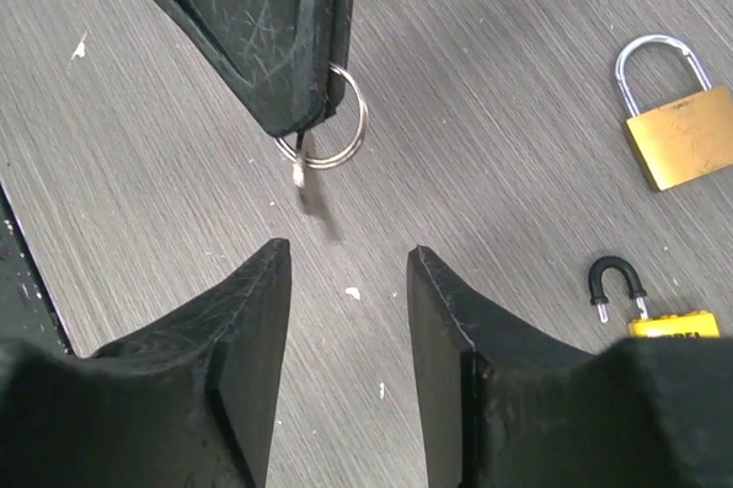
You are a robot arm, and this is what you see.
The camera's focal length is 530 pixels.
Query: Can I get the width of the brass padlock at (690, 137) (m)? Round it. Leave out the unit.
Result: 0.07
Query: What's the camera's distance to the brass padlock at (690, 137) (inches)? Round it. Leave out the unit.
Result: 13
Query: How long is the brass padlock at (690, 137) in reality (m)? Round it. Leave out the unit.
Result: 0.10
